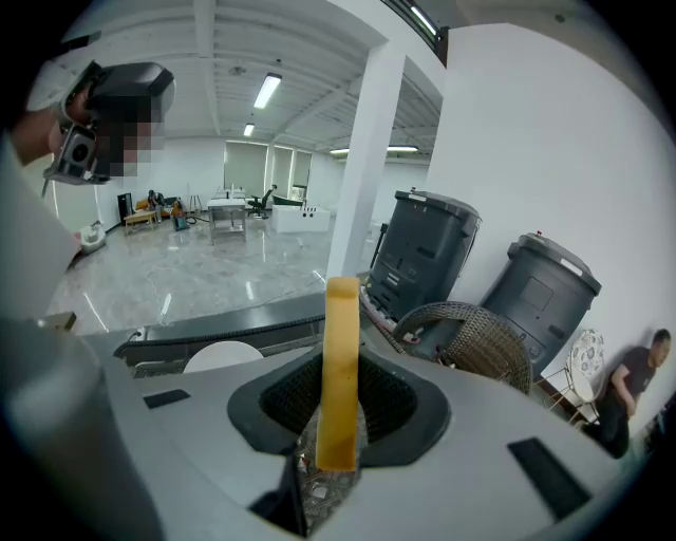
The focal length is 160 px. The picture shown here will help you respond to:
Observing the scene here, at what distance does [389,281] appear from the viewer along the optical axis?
3.830ft

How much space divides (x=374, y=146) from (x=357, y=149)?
0.14 metres

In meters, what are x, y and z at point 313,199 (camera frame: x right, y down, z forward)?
(-0.921, -2.487, 5.305)

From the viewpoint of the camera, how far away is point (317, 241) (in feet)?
11.86

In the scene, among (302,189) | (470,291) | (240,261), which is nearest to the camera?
(470,291)

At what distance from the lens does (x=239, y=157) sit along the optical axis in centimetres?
411.4

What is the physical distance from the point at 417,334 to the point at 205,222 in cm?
521.9

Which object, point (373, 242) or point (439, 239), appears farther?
point (373, 242)

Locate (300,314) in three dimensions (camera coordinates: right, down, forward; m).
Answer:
(-0.309, 0.355, 1.225)

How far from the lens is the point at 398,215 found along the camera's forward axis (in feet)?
3.44

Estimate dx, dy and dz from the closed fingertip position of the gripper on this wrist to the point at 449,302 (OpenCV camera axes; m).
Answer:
(0.470, 0.086, 0.480)

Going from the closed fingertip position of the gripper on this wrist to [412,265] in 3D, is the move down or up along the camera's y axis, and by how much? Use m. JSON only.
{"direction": "up", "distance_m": 0.080}

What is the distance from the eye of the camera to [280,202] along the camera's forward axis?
16.825 feet

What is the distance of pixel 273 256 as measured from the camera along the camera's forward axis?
257.0 centimetres

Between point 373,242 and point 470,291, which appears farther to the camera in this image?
point 373,242

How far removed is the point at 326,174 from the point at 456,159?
470.5cm

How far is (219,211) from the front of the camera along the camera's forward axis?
2.75m

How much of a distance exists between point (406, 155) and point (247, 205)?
514.5 centimetres

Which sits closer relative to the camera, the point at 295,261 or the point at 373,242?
the point at 295,261

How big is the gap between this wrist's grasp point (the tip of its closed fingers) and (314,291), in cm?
190.6

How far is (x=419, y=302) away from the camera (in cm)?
101.2

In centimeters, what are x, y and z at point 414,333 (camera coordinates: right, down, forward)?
(56.4, 47.8, 108.6)

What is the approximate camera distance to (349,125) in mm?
2956

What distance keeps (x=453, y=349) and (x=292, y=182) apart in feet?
19.89

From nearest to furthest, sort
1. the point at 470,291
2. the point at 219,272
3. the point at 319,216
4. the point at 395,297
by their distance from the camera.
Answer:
the point at 395,297 → the point at 470,291 → the point at 219,272 → the point at 319,216

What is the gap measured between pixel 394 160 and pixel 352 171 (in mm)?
3963

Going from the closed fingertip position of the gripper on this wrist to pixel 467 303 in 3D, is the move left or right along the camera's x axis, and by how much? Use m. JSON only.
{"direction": "right", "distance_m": 0.532}
